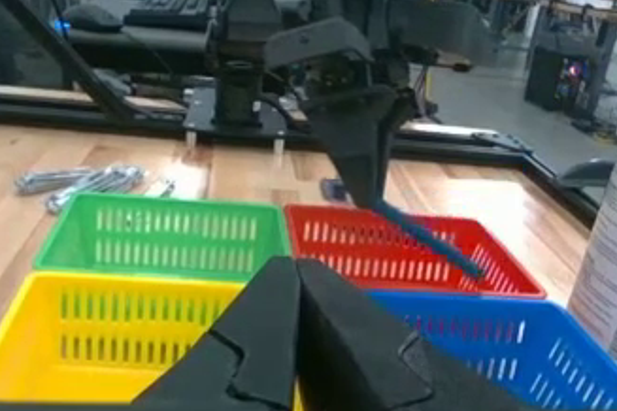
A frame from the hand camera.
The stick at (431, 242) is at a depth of 0.42 meters.
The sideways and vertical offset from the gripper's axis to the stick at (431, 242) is 0.12 meters right and 0.14 meters down.
